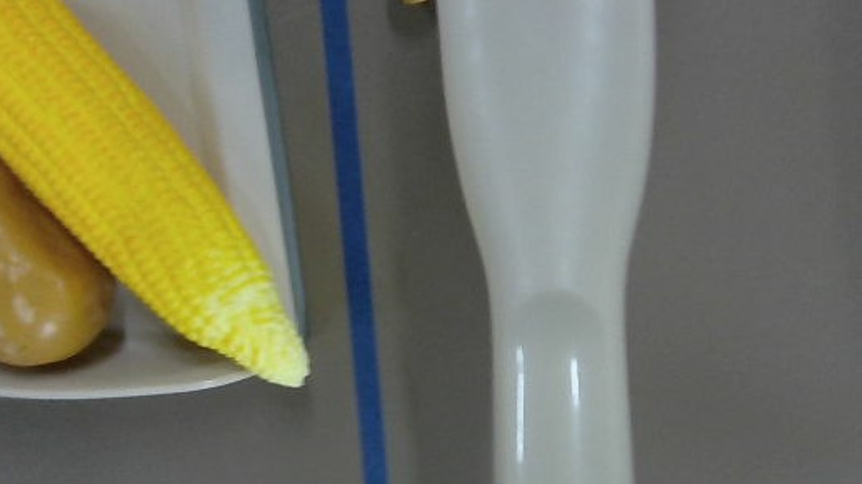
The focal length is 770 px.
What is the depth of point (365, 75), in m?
0.281
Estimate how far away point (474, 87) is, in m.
0.117
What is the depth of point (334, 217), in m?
0.292
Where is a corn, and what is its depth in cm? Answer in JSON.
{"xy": [45, 95], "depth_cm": 25.0}
